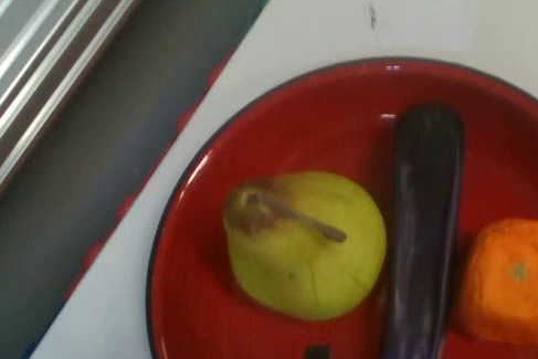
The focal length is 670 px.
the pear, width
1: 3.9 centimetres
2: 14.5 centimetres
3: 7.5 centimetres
3

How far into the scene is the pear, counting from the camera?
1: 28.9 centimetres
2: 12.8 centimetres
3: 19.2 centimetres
1

